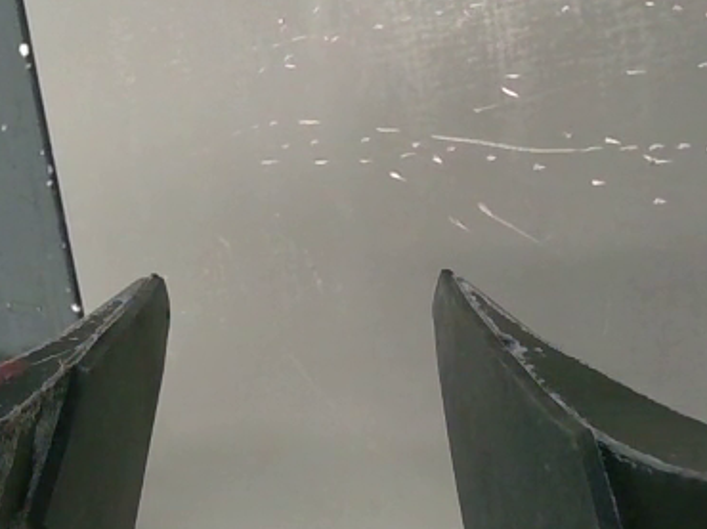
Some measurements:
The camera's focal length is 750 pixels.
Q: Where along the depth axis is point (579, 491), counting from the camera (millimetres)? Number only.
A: 76
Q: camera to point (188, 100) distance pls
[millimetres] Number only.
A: 247
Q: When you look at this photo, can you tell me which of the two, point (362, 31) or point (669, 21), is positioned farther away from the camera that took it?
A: point (362, 31)
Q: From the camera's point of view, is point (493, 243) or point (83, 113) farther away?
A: point (83, 113)
